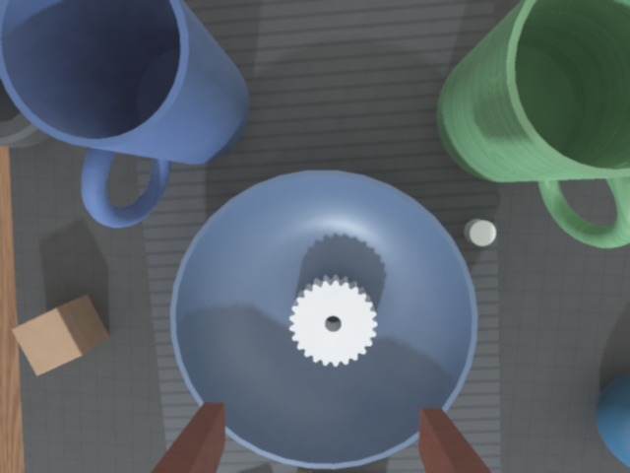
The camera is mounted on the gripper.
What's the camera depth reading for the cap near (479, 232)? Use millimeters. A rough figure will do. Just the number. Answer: 253
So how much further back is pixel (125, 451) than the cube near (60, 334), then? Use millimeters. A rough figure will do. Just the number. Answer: 42
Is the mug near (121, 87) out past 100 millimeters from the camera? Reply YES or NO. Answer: YES
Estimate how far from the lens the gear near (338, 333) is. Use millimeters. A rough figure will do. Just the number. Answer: 254
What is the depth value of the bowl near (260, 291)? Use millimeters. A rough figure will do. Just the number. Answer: 271
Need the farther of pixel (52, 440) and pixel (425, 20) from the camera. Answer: pixel (52, 440)
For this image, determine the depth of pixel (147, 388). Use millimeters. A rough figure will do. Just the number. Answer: 287
